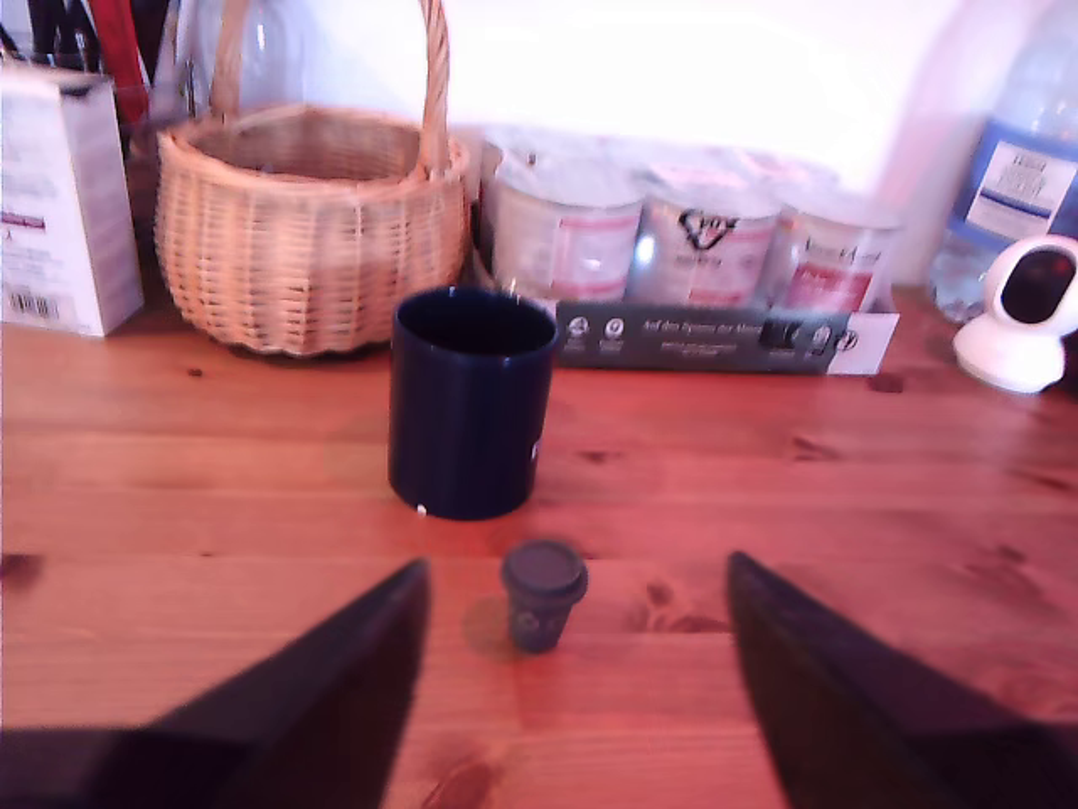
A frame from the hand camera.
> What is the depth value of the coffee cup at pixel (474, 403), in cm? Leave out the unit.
35.3
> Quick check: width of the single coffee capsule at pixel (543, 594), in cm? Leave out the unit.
3.2
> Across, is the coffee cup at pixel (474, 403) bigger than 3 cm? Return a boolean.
true
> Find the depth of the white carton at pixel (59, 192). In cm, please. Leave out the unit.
43.8
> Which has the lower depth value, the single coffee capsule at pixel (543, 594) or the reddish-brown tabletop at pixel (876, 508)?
single coffee capsule
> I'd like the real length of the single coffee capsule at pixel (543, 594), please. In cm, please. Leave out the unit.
4.6
